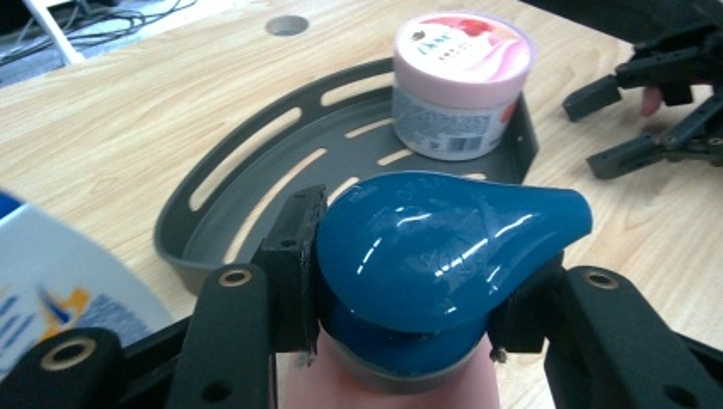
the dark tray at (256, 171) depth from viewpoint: 11 inches
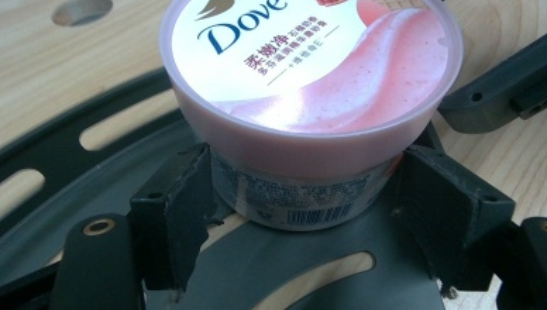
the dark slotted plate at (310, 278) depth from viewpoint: 5 inches
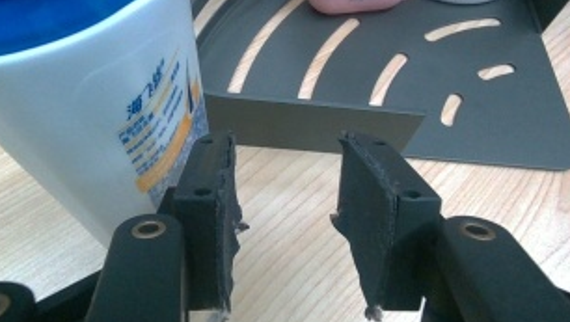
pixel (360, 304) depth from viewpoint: 7 inches
